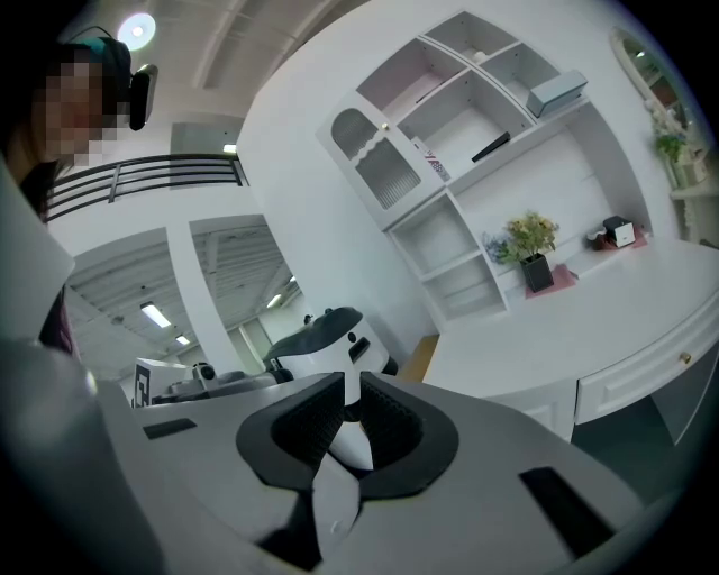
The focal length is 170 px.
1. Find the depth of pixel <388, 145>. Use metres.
Approximately 0.55 meters.
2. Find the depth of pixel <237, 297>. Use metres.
Approximately 4.05 meters.
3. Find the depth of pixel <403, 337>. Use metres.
Approximately 1.10 meters.
